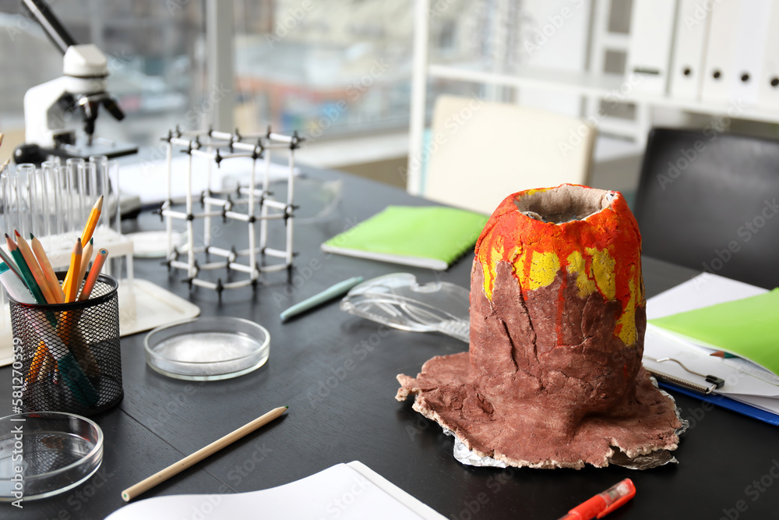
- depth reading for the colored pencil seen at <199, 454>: 823 mm
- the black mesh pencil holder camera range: 850 mm
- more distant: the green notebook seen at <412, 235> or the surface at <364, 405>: the green notebook seen at <412, 235>
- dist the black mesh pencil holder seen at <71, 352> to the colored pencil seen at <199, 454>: 132 mm
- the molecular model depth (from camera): 1111 mm
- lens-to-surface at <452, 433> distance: 850 mm
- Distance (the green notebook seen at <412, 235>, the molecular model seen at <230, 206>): 235 mm
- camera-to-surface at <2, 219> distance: 962 mm
